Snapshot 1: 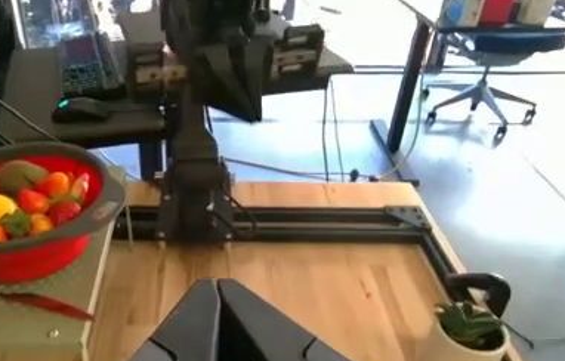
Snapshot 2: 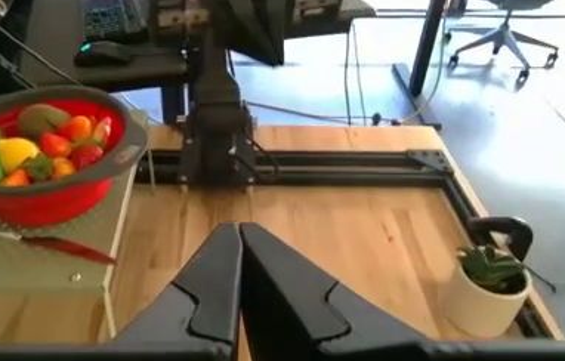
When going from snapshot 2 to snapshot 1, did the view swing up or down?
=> Up.
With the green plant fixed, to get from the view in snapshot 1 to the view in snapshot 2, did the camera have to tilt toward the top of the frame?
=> No.
